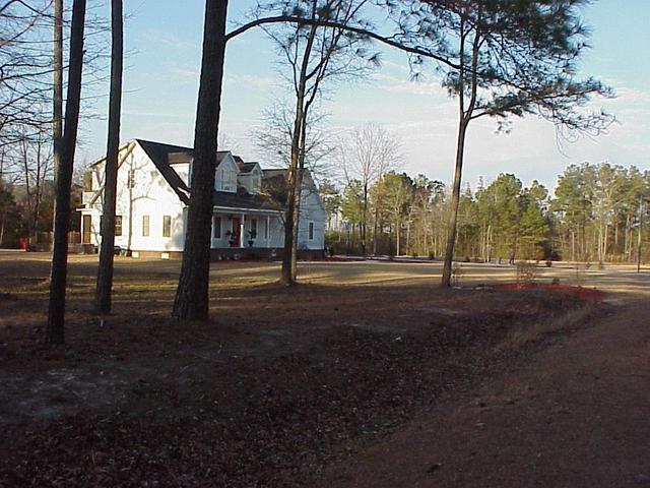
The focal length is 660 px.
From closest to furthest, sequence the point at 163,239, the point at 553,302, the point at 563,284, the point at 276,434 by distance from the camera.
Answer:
the point at 276,434, the point at 553,302, the point at 563,284, the point at 163,239

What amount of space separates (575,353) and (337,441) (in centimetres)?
591

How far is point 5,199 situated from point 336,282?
92.9 ft

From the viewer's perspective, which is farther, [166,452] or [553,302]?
[553,302]

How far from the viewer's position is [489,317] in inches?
616

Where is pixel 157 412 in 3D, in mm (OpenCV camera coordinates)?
(-1648, 1658, 6512)

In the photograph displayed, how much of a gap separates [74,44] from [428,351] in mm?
7553

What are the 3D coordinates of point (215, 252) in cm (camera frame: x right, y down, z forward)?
(-589, 47, 3562)

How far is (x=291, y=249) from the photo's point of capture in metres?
21.0

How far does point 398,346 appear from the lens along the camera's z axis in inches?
456

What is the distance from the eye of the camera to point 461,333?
1364 cm

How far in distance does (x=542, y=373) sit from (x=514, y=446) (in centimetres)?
399

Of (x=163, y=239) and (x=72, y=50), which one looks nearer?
(x=72, y=50)

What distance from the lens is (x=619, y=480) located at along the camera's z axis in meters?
4.58

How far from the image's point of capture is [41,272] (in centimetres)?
2200

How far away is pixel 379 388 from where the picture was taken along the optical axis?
9.17 m

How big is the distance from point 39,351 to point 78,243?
36122 mm

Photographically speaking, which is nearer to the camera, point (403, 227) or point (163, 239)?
point (163, 239)

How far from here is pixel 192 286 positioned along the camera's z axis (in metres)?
10.1

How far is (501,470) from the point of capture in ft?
16.5

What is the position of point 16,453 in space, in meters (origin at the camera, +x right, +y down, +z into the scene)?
(-2.41, 1.64, 5.17)

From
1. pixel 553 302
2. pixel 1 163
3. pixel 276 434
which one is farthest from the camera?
pixel 553 302

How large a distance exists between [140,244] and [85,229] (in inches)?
243
